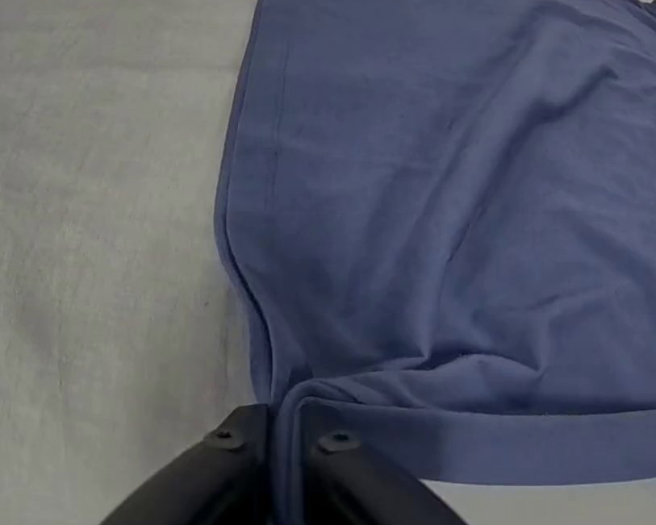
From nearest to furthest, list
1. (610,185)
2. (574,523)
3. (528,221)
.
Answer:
(574,523) → (528,221) → (610,185)

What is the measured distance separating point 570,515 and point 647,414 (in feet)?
0.171

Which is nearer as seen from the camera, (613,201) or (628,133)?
(613,201)

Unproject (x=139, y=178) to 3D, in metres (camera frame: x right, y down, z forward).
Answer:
(-0.084, -0.037, 0.190)

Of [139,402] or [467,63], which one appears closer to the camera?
[139,402]

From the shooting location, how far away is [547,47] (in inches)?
11.39

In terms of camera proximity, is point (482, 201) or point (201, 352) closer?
point (201, 352)

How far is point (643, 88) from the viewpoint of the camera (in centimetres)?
30.0

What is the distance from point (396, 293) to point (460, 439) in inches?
2.45

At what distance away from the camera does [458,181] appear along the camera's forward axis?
21.0cm

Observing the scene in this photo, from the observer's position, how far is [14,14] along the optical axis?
24.4cm

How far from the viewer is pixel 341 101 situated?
232mm

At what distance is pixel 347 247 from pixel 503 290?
0.069 metres

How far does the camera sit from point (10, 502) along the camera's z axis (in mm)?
118

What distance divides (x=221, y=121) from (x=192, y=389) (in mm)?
131

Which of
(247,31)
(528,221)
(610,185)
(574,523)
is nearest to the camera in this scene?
(574,523)

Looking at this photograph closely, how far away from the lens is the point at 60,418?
13.6 cm

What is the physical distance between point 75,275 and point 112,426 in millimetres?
62

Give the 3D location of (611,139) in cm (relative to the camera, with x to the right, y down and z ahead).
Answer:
(18.4, -7.3, 25.3)

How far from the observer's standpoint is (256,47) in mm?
248

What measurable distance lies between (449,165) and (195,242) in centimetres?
12.6

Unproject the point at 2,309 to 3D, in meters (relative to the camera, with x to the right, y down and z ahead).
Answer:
(-0.127, 0.022, 0.150)

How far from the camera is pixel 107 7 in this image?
256mm
